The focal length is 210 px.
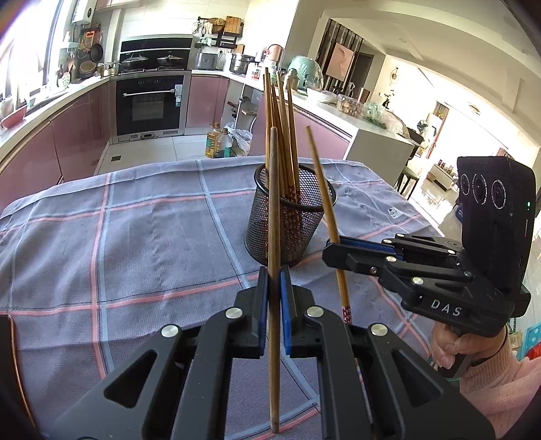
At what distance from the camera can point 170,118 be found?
6.177 ft

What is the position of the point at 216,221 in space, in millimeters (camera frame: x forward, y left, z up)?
(274, 76, -3)

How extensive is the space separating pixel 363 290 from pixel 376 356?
20.9 cm

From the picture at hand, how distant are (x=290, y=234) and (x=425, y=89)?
19.530 feet

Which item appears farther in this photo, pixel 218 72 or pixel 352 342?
pixel 218 72

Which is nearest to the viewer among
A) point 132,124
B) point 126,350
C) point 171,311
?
point 126,350

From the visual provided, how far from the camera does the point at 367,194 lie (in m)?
0.430

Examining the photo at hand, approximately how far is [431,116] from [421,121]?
0.397 m

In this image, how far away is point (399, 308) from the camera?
0.224 metres

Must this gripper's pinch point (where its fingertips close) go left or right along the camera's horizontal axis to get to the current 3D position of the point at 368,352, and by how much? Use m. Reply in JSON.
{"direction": "right", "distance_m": 0.035}

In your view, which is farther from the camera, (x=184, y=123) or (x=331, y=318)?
(x=184, y=123)

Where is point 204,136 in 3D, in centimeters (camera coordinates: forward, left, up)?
(217.2, 78.0, 94.2)

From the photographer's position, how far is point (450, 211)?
3.090 m

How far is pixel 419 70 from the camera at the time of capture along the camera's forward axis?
308.2 cm

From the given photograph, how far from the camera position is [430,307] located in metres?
0.082

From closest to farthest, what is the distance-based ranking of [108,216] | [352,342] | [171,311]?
1. [352,342]
2. [171,311]
3. [108,216]

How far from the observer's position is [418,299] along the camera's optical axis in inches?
3.46

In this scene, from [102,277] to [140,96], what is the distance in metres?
2.218

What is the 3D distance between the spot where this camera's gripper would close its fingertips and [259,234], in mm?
96

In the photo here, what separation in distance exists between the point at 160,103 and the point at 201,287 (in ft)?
7.408

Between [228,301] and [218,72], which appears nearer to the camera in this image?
[228,301]

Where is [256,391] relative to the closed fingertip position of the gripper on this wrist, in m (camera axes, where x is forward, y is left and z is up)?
(0.001, 0.014, -0.112)

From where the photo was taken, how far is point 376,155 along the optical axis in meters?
0.822

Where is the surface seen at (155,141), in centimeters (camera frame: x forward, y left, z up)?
(188.8, 127.8, 84.4)

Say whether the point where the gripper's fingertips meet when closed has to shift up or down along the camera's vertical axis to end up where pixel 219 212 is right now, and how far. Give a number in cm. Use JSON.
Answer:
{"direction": "up", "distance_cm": 4.4}

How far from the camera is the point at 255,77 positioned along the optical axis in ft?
4.978
